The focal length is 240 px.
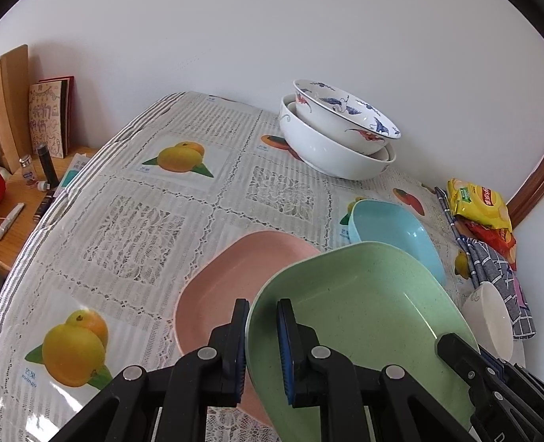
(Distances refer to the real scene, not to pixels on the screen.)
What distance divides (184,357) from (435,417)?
8.3 centimetres

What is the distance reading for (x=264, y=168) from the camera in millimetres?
313

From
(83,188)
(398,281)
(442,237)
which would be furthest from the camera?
(442,237)

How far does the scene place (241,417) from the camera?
12.7 cm

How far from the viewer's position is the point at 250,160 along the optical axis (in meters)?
0.315

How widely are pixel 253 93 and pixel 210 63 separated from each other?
10.7 cm

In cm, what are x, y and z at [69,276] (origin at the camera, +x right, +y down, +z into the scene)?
(-16.8, 4.1, 14.6)

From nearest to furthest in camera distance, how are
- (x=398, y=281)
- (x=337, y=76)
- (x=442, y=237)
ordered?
(x=398, y=281) → (x=442, y=237) → (x=337, y=76)

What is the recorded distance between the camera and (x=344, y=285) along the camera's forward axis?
0.151m

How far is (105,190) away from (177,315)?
6.60 inches

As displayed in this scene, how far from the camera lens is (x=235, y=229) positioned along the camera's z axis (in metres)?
0.233

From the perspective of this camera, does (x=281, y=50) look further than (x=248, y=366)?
Yes

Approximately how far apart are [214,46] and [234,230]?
1.220 ft

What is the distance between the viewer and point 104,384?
108 mm

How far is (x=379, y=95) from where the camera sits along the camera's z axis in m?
0.404

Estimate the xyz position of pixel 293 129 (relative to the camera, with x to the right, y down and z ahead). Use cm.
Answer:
(2.9, -12.1, 30.5)

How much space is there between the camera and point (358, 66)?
0.373 meters

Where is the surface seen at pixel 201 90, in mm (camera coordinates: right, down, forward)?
(-137, -265, 425)

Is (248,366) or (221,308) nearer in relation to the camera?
(248,366)

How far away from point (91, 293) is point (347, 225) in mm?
279

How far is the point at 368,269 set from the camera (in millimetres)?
156

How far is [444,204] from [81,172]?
0.672 m
